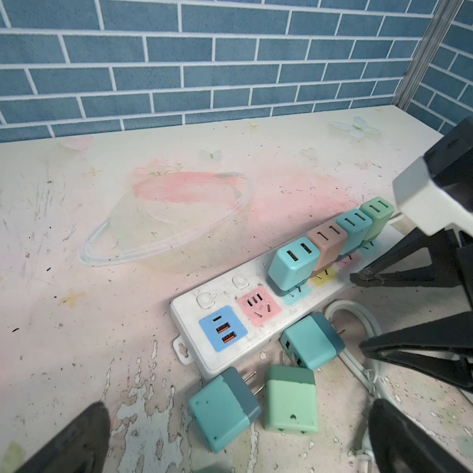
After turning the picture upside down, would the free pink socket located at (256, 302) end up nearer the top edge than the teal plug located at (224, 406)? Answer: No
Measuring distance in pixels from the image's bottom edge, which of the free pink socket or the teal plug is farther? Answer: The free pink socket
